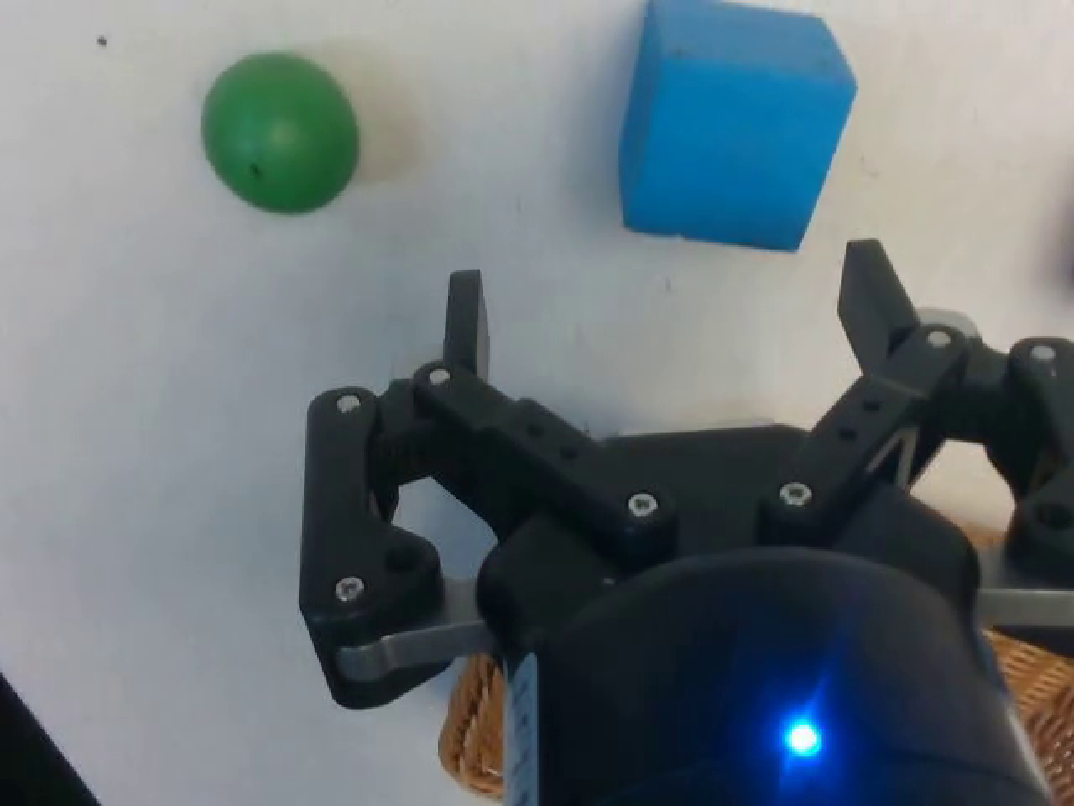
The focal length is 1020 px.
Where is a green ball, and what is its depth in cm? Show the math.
Pixel: (281, 131)
Edges: (281, 52), (281, 212)
Size in the image = 212 - 52 = 160 px
Physical size ≈ 4.3 cm
Distance from the camera = focal length * physical size / size in the image = 1020 * 4.3 / 160 = 27.4 cm
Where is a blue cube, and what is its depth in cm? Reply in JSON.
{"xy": [732, 121], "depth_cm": 25.6}
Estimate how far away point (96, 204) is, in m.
0.34
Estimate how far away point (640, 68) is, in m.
0.29
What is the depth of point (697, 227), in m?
0.28
